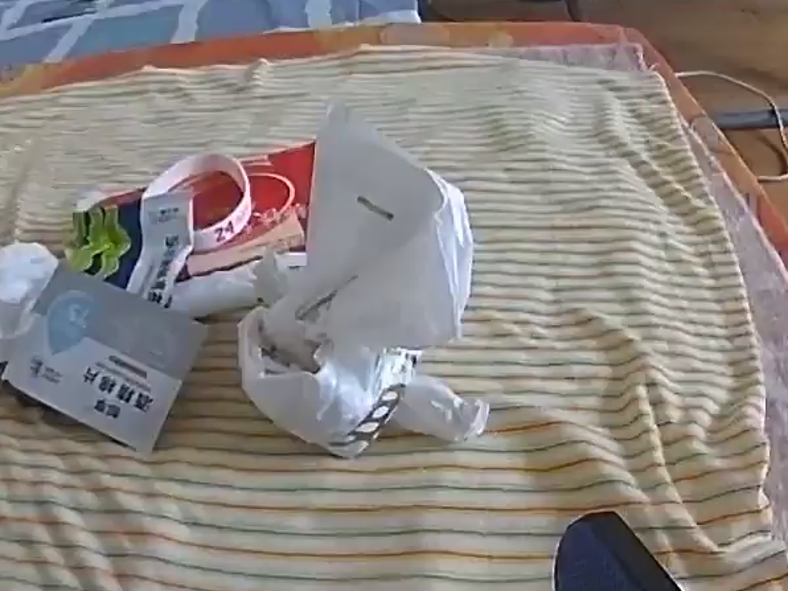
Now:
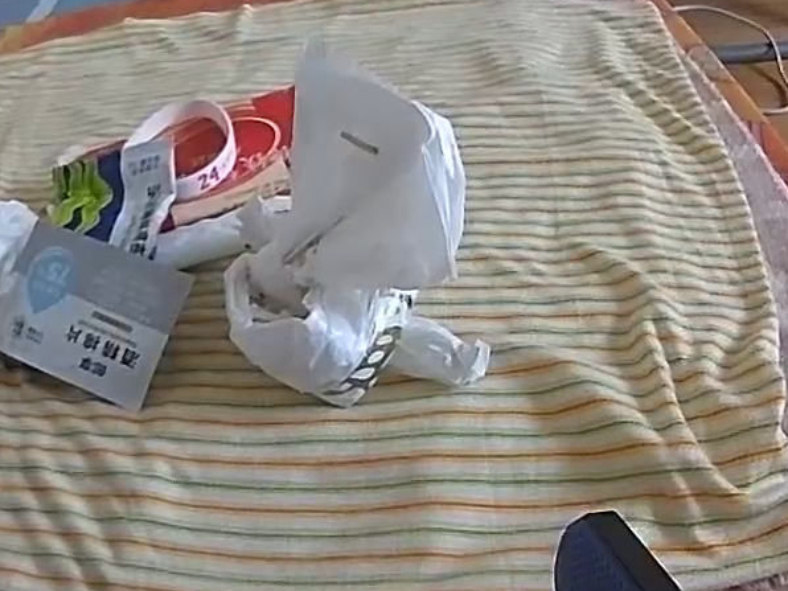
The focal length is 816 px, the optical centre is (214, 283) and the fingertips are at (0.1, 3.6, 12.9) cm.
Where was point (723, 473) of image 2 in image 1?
[706, 532]
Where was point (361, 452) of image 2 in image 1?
[363, 501]
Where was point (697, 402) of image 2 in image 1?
[684, 464]
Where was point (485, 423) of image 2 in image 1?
[482, 478]
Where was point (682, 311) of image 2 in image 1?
[674, 377]
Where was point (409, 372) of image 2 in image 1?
[411, 427]
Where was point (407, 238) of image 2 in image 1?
[416, 299]
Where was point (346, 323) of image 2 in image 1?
[354, 379]
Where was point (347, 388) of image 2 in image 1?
[351, 440]
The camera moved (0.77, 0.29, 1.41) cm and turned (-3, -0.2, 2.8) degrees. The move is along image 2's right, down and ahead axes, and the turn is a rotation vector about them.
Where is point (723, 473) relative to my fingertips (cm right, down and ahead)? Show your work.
In image 1: (706, 532)
Lens distortion: too large to triangulate
Depth ≈ 22.4 cm
Right of the camera ≈ 16.7 cm
Down from the camera ≈ 6.2 cm
Offset = (right, down, depth) - fingertips = (16.7, 6.2, 22.4) - (0.1, 3.6, 12.9) = (16.6, 2.6, 9.5) cm
Between the fingers? no
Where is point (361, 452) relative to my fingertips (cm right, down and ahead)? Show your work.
In image 1: (363, 501)
Lens distortion: too large to triangulate
Depth ≈ 27.6 cm
Right of the camera ≈ 5.1 cm
Down from the camera ≈ 5.9 cm
Offset = (right, down, depth) - fingertips = (5.1, 5.9, 27.6) - (0.1, 3.6, 12.9) = (5.0, 2.3, 14.7) cm
Between the fingers? no
